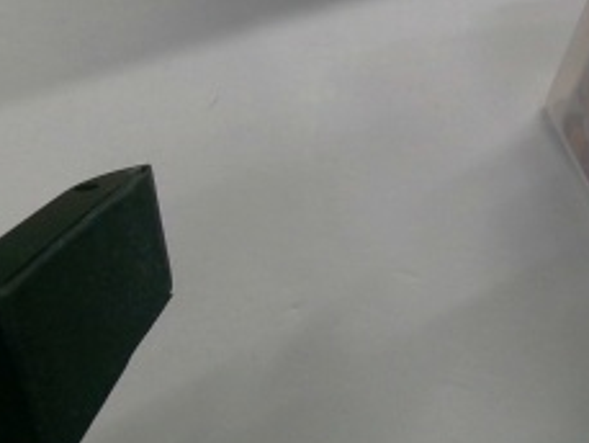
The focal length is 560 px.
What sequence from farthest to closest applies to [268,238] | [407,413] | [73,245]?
[268,238]
[407,413]
[73,245]

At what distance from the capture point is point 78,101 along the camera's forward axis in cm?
18.1

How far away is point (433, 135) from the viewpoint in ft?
0.553

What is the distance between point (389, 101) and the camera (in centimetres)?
17.6

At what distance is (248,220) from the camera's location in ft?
0.506

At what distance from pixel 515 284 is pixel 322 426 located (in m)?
0.061

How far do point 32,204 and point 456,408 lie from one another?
12.1cm

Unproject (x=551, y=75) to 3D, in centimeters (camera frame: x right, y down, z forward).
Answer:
(8.9, -5.0, 18.1)

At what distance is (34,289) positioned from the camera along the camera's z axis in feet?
0.225

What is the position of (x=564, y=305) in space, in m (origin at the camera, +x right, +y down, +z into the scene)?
(0.070, 0.022, 0.136)

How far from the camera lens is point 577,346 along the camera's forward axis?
0.130 meters

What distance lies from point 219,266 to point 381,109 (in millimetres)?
71

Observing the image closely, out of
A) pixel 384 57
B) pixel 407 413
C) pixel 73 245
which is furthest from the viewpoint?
pixel 384 57

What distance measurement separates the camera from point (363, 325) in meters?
0.137

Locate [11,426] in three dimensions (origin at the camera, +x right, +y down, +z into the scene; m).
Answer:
(-0.031, 0.023, 0.069)

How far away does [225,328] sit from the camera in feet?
0.454

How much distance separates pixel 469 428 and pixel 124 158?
117mm

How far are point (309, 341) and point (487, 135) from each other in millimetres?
86

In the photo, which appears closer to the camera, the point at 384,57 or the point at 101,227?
the point at 101,227

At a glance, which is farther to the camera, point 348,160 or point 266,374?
point 348,160

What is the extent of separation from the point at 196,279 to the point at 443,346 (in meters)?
0.063

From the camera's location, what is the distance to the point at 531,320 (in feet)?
0.441
